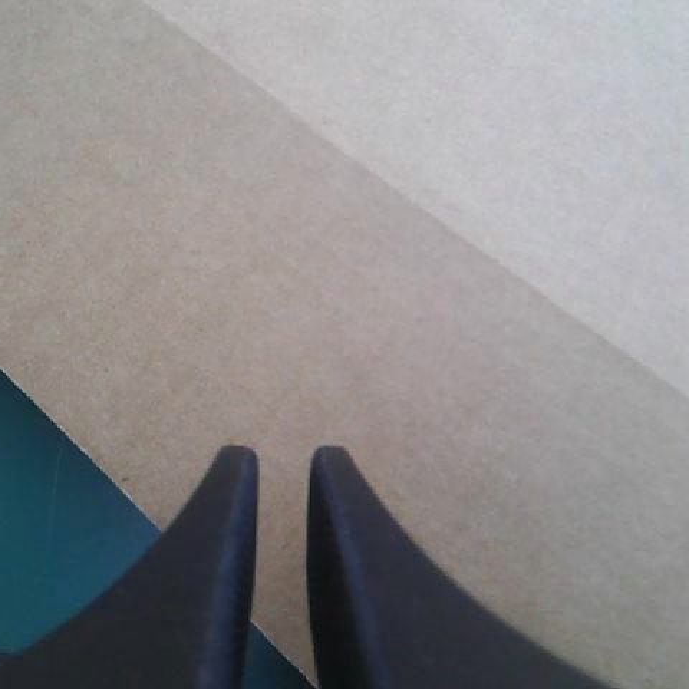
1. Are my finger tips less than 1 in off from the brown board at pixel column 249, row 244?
No.
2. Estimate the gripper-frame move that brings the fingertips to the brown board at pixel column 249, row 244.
Left by 0.3 in, up by 1.2 in and forward by 2.0 in.
